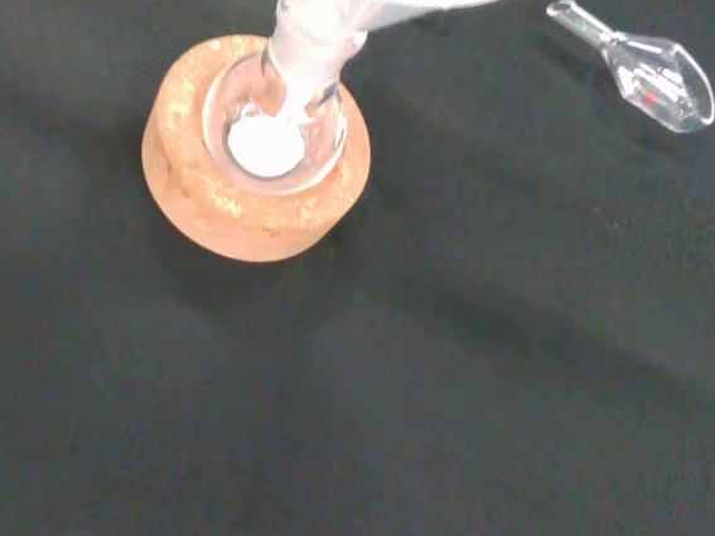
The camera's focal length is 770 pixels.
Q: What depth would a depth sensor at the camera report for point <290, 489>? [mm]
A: 256 mm
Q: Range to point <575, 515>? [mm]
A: 303 mm
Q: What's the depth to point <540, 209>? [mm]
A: 354 mm
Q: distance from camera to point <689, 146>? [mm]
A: 420 mm
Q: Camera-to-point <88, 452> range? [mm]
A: 233 mm
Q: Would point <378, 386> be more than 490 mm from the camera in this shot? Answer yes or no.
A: No
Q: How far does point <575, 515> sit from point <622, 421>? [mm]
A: 49 mm
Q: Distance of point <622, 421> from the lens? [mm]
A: 330 mm
